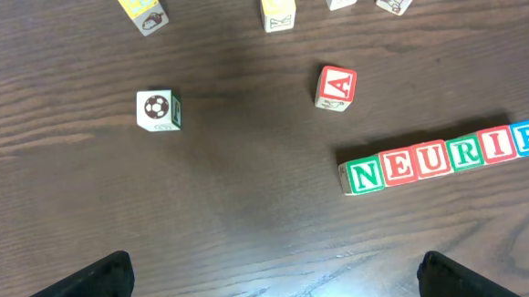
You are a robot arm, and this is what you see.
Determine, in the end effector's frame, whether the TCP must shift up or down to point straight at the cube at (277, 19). You'd move up.
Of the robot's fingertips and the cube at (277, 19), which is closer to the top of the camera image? The cube at (277, 19) is nearer the top of the camera image than the robot's fingertips.
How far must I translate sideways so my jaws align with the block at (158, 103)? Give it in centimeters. 9.8 cm left, approximately.
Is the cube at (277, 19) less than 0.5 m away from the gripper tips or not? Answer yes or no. Yes.
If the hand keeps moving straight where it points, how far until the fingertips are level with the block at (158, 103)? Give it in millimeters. Around 180 mm to go.
